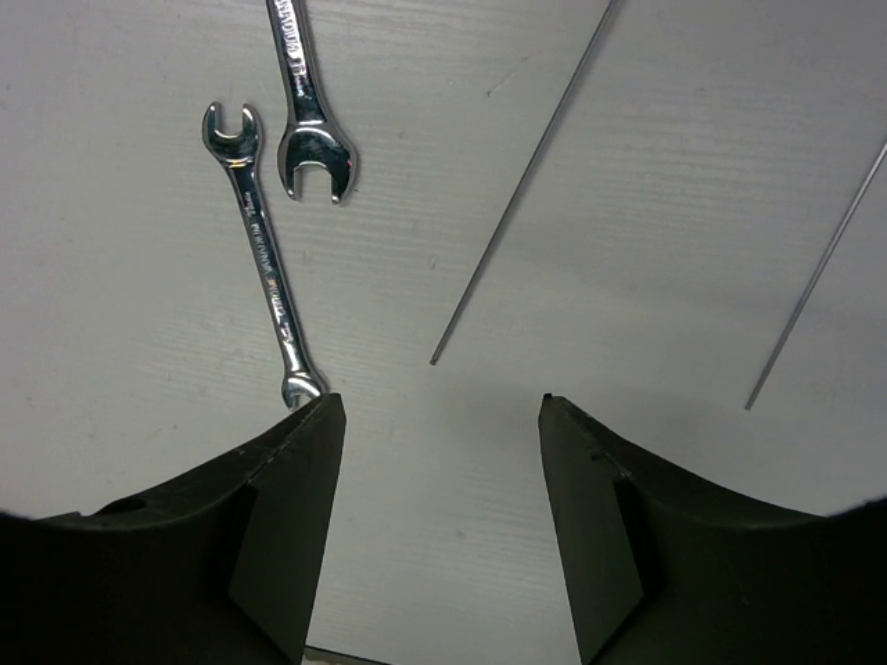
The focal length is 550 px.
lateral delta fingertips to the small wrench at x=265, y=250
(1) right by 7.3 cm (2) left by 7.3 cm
2
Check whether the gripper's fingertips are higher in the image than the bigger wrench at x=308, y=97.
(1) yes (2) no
2
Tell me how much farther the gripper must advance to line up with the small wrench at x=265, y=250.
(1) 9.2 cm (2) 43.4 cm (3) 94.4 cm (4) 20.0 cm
1
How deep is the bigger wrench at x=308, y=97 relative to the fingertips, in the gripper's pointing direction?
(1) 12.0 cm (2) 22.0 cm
1
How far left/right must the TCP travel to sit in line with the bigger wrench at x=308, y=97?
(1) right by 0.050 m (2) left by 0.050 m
2
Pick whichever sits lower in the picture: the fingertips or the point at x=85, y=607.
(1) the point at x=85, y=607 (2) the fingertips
1
